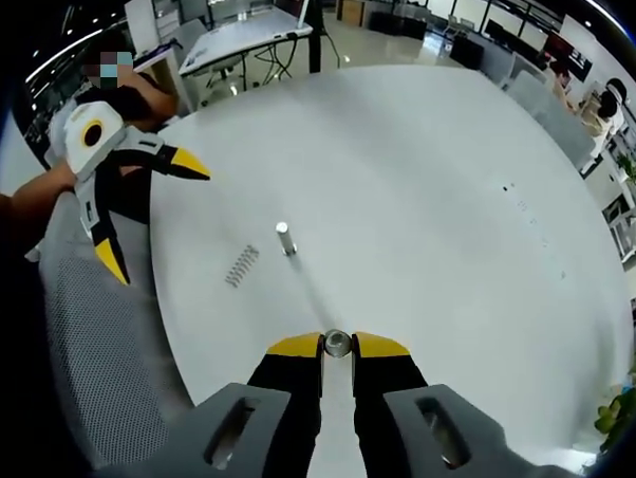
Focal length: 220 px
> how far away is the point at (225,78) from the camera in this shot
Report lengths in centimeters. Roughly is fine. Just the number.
178
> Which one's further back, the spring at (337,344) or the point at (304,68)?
point at (304,68)
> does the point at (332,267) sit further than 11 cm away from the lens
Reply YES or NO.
YES
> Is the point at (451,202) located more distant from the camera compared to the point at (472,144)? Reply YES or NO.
NO
